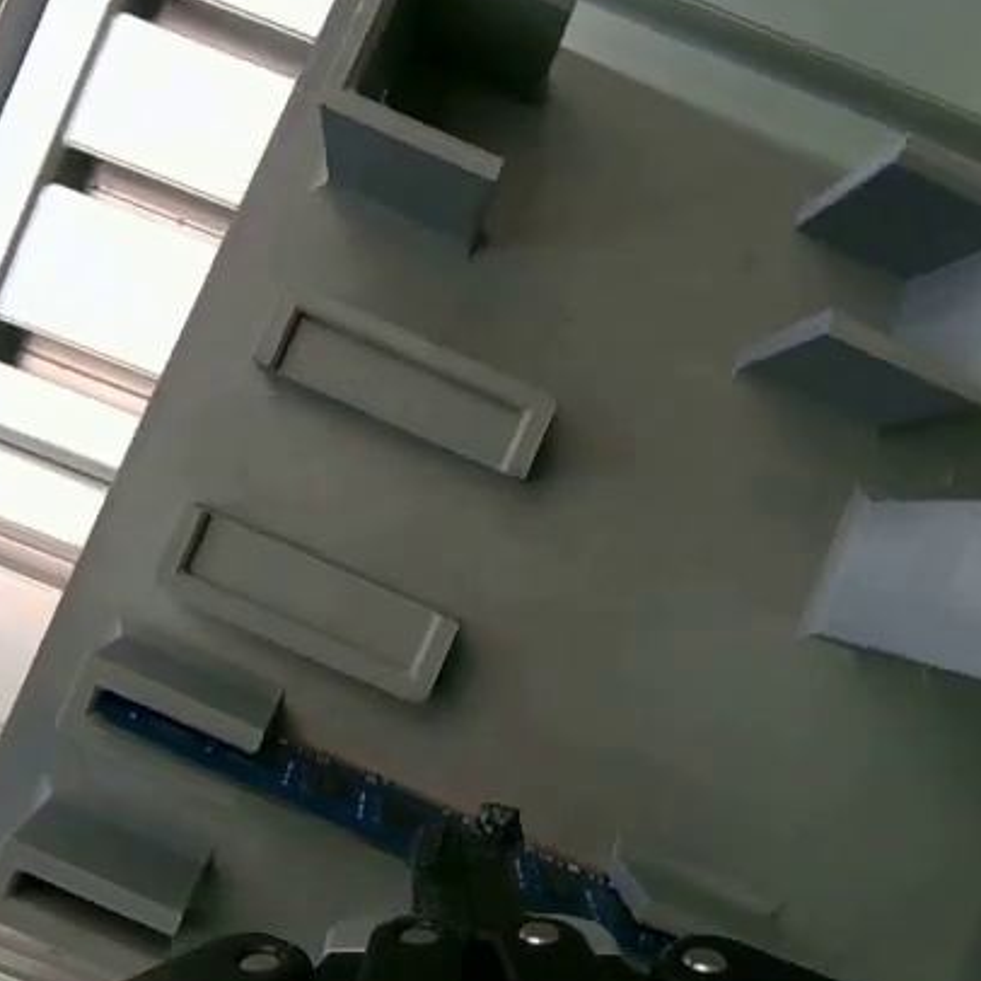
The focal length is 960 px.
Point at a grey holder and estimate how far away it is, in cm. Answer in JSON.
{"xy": [970, 245], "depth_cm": 17.6}
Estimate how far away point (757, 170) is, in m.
0.20
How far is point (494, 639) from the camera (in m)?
0.20
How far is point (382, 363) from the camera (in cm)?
18.7
